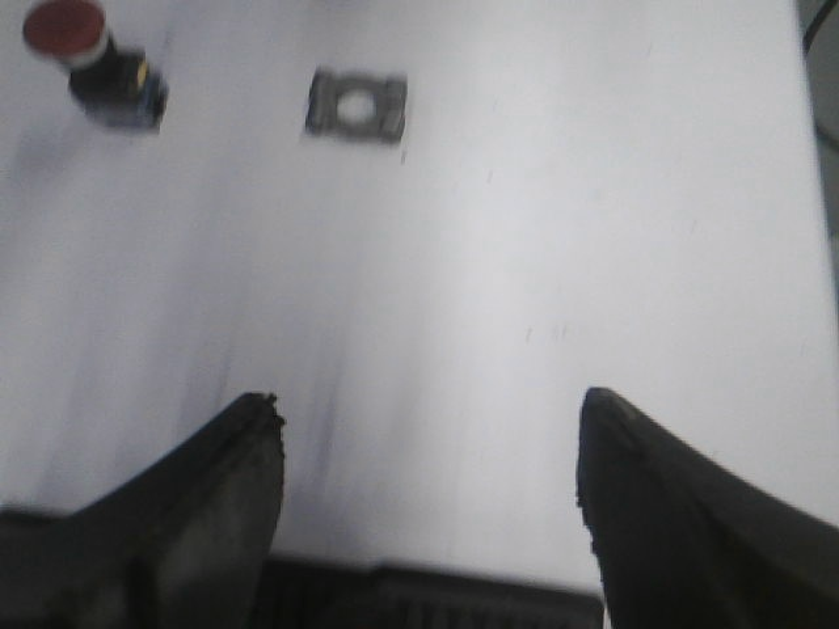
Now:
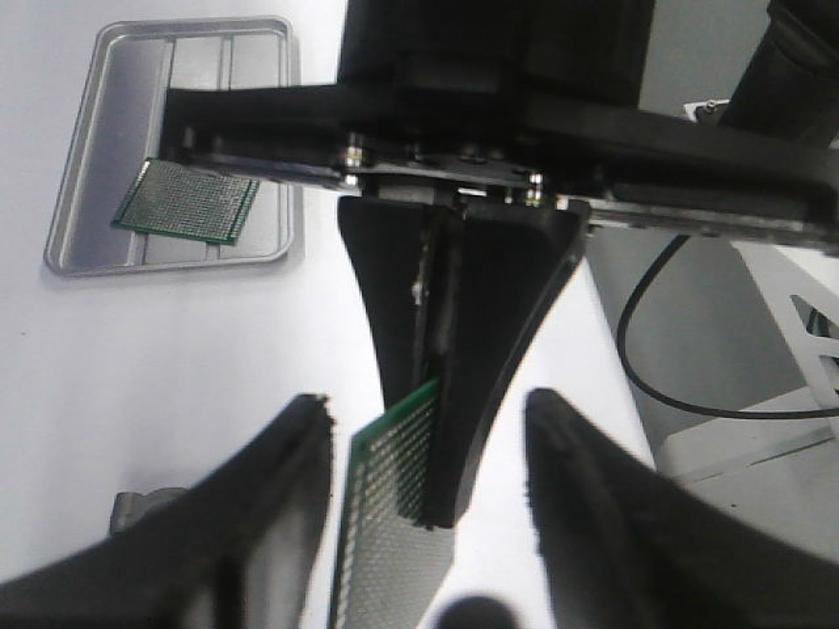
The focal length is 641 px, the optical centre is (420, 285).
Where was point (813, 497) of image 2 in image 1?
out of view
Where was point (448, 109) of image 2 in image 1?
out of view
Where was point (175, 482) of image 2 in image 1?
[365, 65]
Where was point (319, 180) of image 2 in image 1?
moved
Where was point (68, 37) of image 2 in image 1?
out of view
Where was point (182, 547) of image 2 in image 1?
on the gripper
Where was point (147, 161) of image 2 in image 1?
out of view
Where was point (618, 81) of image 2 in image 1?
moved
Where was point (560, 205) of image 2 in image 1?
out of view
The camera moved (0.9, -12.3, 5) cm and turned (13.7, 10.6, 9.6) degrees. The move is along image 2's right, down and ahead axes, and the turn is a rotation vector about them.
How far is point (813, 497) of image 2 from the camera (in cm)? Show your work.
Match in image 1: out of view, so can't triangulate
Depth by eye ≈ 59.8 cm
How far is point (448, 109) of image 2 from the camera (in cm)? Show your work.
Match in image 1: out of view, so can't triangulate
Depth by eye ≈ 12.2 cm
